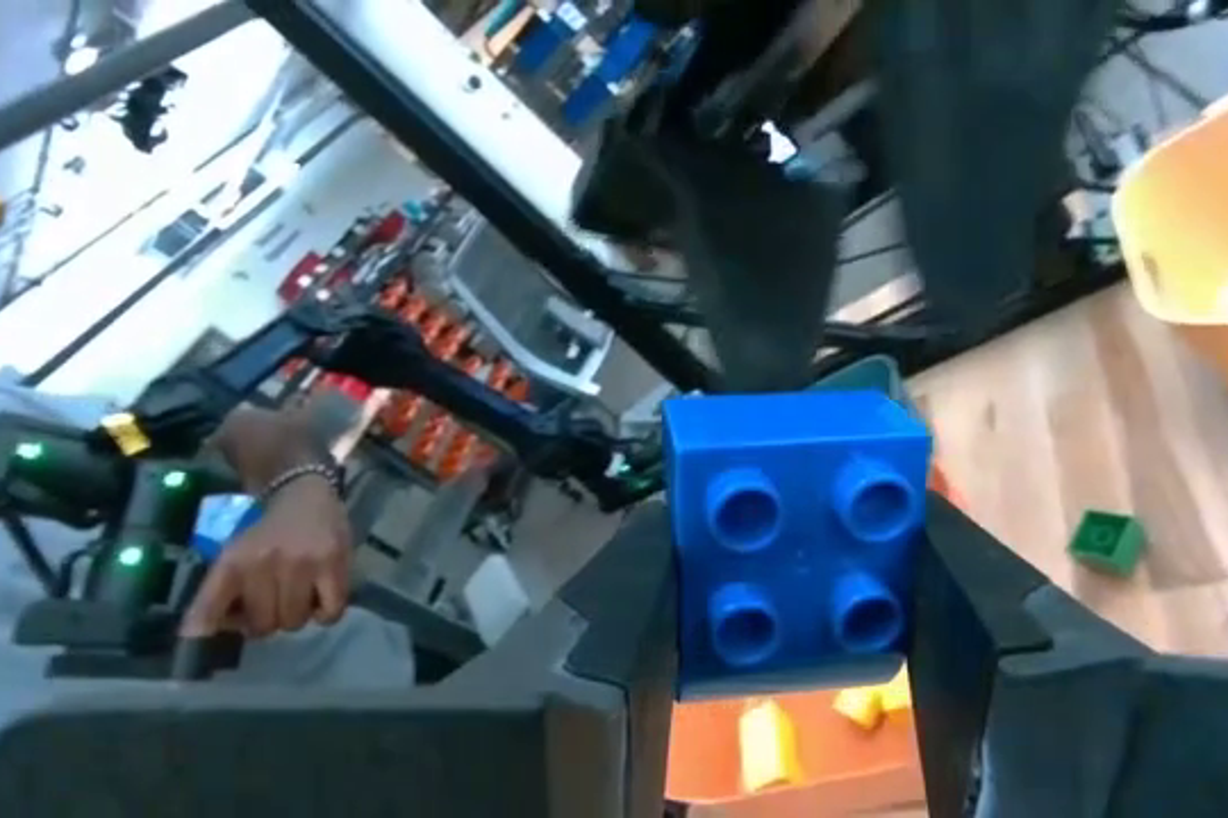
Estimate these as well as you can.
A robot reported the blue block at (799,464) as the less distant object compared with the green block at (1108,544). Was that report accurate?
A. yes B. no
A
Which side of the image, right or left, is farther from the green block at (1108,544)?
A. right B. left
B
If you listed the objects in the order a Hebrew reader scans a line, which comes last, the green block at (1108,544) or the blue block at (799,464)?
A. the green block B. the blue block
B
